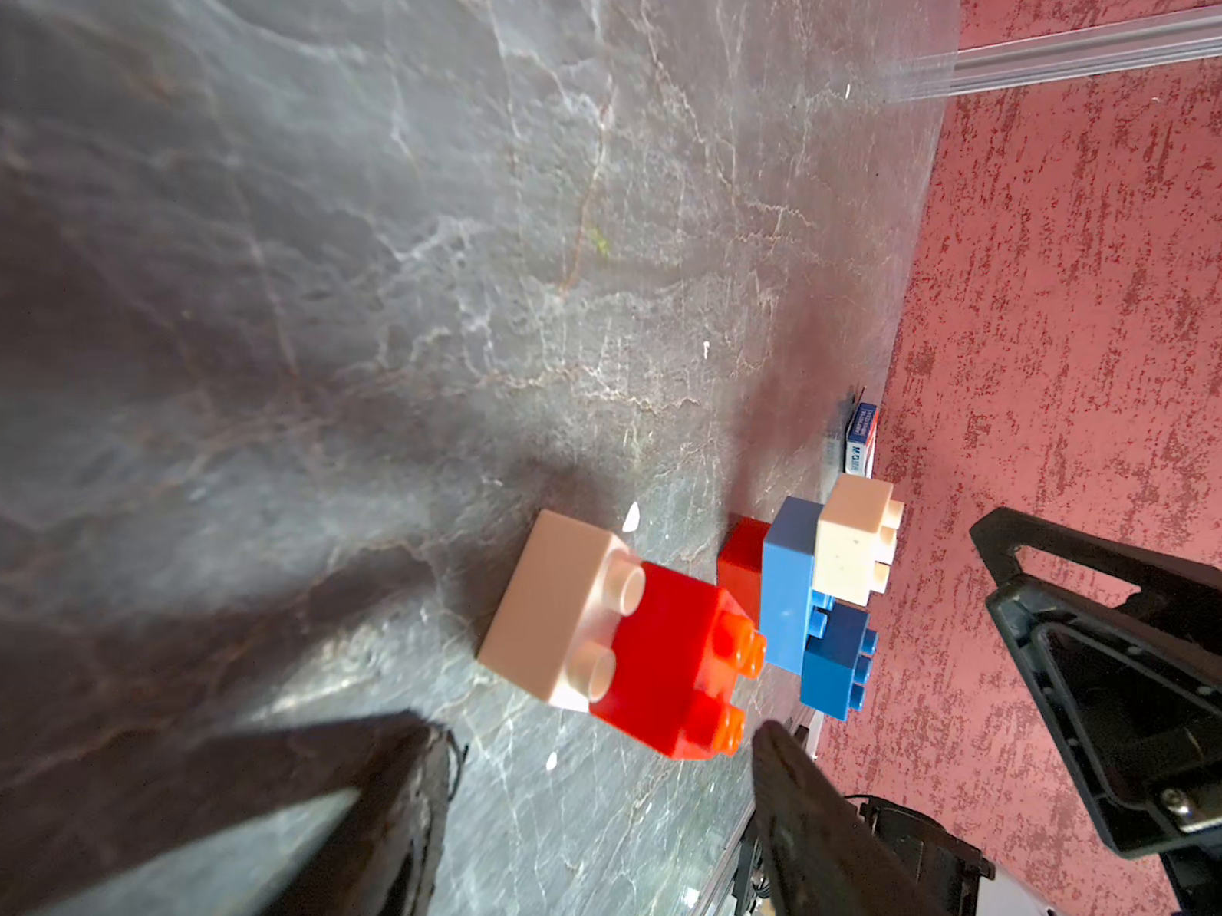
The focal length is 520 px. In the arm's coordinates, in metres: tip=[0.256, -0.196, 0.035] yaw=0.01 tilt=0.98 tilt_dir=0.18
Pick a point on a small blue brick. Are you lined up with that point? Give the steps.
Small blue brick: at (789, 542)
Going straight down, the gripper lands at: (493, 689)
Offset right in the image ≈ 0.129 m
Offset up in the image ≈ -0.014 m (measured parallel to the ground, though from here the point appears above the landing spot)
Image right, in the arm's axes = (cos(yaw), sin(yaw)) = (cos(0.01), sin(0.01)) = (1.000, 0.010)
Image up, in the arm's axes = (-sin(yaw), cos(yaw)) = (-0.010, 1.000)
Move = offset right · image right + offset up · image up = 0.129 · (1.000, 0.010) + (-0.014) · (-0.010, 1.000) = (0.129, -0.013) m
New position = tip + move = (0.256, -0.196) + (0.129, -0.013) = (0.385, -0.209) m
Length of the move = √(0.129² + (-0.013)²) = 0.130 m
Lined up (within 0.02 m)? 0.130 ≥ 0.02, so no
